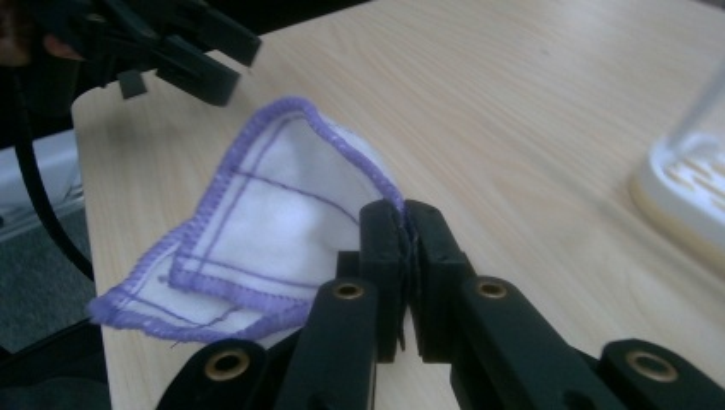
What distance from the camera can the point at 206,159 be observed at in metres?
0.262

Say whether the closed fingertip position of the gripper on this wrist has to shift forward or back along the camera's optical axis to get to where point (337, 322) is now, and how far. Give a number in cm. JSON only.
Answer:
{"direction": "back", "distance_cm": 5.2}

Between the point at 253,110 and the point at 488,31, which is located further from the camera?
the point at 488,31

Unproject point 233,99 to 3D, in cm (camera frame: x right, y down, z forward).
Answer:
(-10.4, -8.7, 30.3)

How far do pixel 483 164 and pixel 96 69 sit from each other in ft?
0.804

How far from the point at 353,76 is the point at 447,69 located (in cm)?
8.3

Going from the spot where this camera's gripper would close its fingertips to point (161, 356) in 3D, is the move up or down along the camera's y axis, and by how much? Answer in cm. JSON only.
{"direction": "down", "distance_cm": 6.5}

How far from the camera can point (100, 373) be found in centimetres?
28.2

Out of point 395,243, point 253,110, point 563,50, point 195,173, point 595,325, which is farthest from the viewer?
point 563,50

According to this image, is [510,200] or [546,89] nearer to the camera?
[510,200]

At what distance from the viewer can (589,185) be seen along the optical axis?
0.239 m

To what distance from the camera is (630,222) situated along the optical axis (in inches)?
8.64

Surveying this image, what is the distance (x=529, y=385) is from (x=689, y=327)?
19.4cm

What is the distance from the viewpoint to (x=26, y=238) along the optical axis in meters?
0.956

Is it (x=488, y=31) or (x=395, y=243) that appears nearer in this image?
(x=395, y=243)

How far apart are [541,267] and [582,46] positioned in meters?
0.250

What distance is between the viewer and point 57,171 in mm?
938

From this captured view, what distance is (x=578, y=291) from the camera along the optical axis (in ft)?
0.635

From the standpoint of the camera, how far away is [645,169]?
0.718 ft

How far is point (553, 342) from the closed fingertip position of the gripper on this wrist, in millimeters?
62

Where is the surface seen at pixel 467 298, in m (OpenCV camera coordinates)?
(0.019, 0.017, 0.067)

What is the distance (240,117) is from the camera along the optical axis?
29.0cm

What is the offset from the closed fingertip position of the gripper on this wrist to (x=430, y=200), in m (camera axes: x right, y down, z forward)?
(0.035, -0.012, 0.124)

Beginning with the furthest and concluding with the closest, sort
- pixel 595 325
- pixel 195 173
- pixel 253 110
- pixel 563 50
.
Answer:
pixel 563 50
pixel 253 110
pixel 195 173
pixel 595 325

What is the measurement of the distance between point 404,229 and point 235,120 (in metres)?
0.232

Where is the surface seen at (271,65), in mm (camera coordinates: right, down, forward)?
(-81, -127, 334)

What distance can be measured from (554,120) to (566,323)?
6.42 inches
